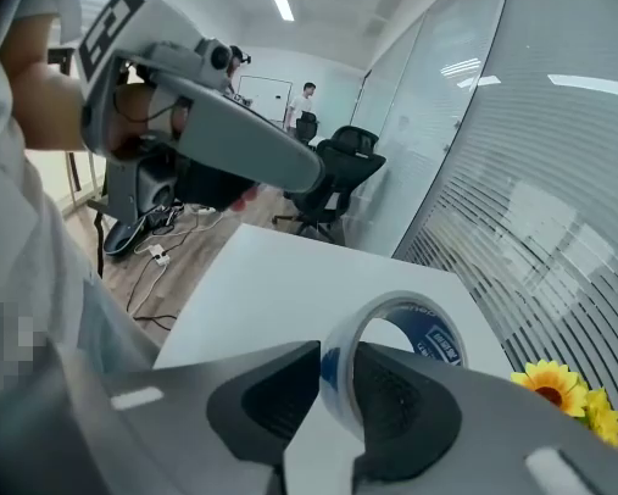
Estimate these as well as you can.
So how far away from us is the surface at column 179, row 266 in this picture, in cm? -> 123.5
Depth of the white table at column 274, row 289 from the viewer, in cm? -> 28.8
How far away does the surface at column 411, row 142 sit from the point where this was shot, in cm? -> 85.4
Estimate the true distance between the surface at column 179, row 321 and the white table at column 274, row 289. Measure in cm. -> 14.2
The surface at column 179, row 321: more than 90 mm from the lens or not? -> Yes.
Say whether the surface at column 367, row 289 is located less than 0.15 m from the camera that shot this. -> No.
